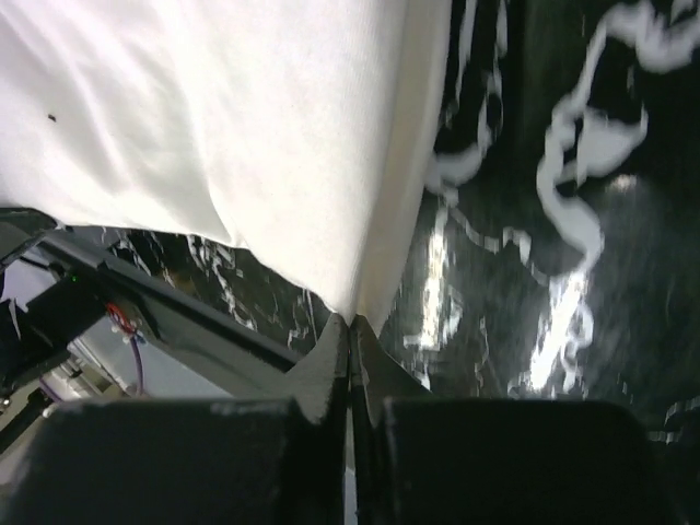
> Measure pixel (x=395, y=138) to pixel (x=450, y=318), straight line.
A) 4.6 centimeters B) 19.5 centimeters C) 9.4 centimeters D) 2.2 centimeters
C)
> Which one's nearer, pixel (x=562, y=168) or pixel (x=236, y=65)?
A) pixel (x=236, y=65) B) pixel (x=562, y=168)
B)
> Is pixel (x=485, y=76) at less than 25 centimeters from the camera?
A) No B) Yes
B)
